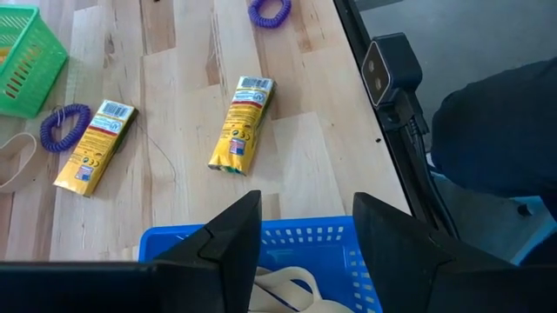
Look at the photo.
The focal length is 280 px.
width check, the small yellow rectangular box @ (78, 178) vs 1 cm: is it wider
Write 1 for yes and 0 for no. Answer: 1
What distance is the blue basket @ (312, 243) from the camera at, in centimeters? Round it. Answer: 22 cm
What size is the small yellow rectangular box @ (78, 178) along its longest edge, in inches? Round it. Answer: 4 in
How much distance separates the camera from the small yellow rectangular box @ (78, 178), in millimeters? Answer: 256 mm
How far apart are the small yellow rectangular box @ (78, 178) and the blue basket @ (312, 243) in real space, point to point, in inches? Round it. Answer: 9 in
